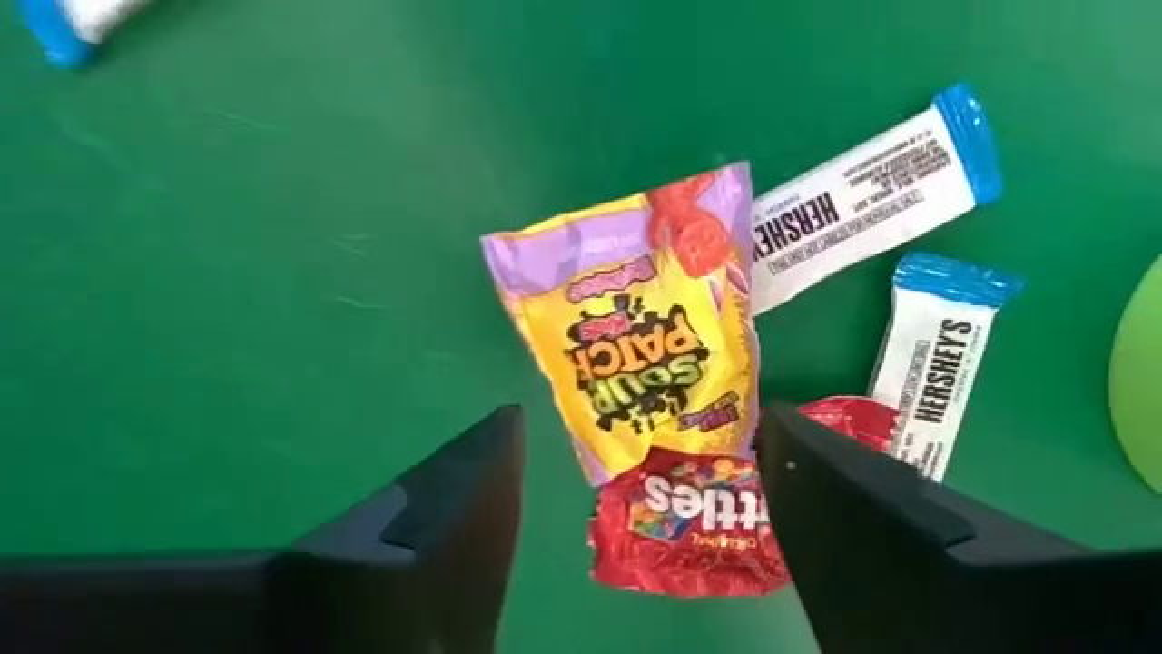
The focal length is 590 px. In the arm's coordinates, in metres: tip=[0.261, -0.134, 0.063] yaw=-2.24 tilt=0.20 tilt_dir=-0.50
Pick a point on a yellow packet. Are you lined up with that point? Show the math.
Yellow packet: at (636, 327)
Going straight down, the gripper lands at: (637, 367)
Error right in the image ≈ -0.001 m
Error up in the image ≈ 0.011 m
Image right, in the arm's axes = (cos(yaw), sin(yaw)) = (cos(-2.24), sin(-2.24)) = (-0.620, -0.784)
Image up, in the arm's axes = (-sin(yaw), cos(yaw)) = (0.784, -0.620)
Move = error right × image right + error up × image up = -0.001 × (-0.620, -0.784) + 0.011 × (0.784, -0.620) = (0.009, -0.006) m
Target = tip + move = (0.261, -0.134) + (0.009, -0.006) = (0.270, -0.140) m
Distance to move = √(0.009² + (-0.006)²) = 0.011 m
Lined up (within 0.02 m)? 0.011 < 0.02, so yes
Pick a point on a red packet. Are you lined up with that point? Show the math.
Red packet: at (690, 518)
Going straight down, the gripper lands at: (637, 367)
Error right in the image ≈ 0.018 m
Error up in the image ≈ -0.050 m
Image right, in the arm's axes = (cos(yaw), sin(yaw)) = (cos(-2.24), sin(-2.24)) = (-0.620, -0.784)
Image up, in the arm's axes = (-sin(yaw), cos(yaw)) = (0.784, -0.620)
Move = error right × image right + error up × image up = 0.018 × (-0.620, -0.784) + (-0.050) × (0.784, -0.620) = (-0.050, 0.017) m
Target = tip + move = (0.261, -0.134) + (-0.050, 0.017) = (0.211, -0.117) m
Distance to move = √((-0.050)² + 0.017²) = 0.053 m
Lined up (within 0.02 m)? 0.053 ≥ 0.02, so no
